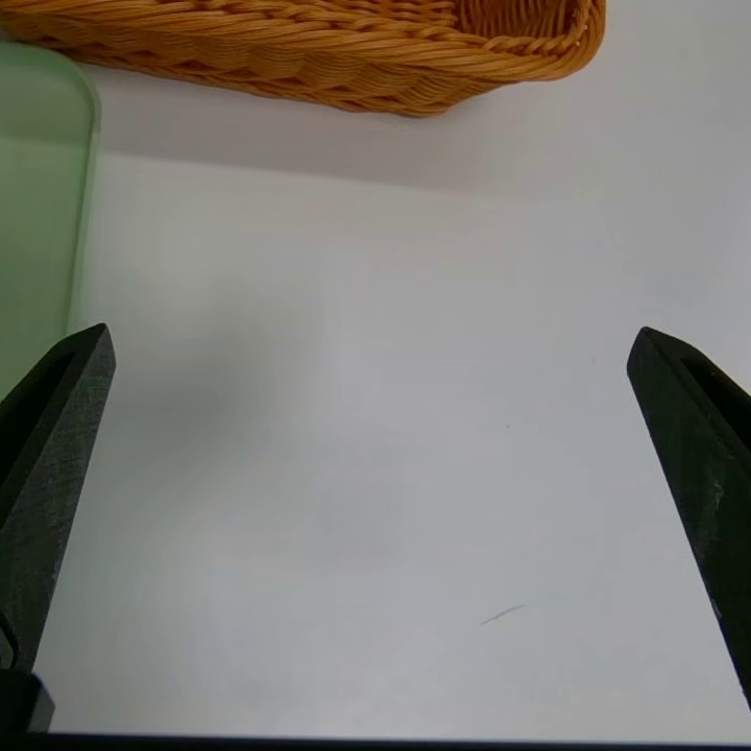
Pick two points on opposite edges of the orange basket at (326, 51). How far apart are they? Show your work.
Real size ≈ 23.6 cm
Opposite edges: (73, 58), (591, 58)
Apparent size = 591 - 73 = 518 px
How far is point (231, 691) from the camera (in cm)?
27.8
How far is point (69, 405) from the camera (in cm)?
9.8
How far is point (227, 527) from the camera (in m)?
0.293
